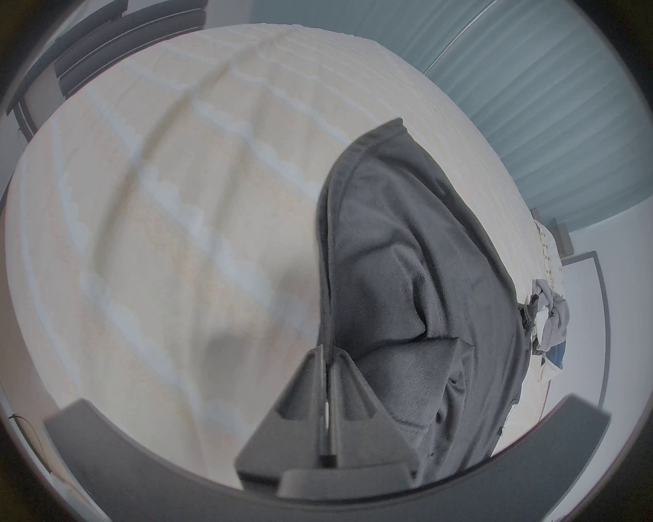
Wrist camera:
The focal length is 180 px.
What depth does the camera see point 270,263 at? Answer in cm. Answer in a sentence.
The distance between the camera and point 270,263 comes out to 10.2 centimeters.
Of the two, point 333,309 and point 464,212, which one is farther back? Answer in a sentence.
When point 333,309 and point 464,212 are compared by camera distance, the farther is point 464,212.
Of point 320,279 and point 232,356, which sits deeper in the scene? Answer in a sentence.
Of point 320,279 and point 232,356, the one farther from the camera is point 320,279.
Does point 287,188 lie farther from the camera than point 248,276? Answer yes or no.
yes
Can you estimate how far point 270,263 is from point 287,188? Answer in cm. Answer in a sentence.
The distance from point 287,188 to point 270,263 is 5.5 centimeters.
